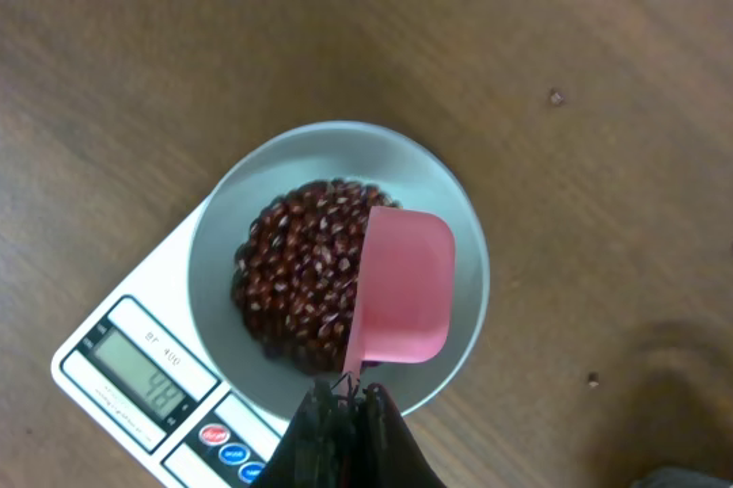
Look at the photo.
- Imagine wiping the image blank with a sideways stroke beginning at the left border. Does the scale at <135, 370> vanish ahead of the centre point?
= yes
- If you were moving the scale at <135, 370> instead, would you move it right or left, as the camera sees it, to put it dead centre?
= right
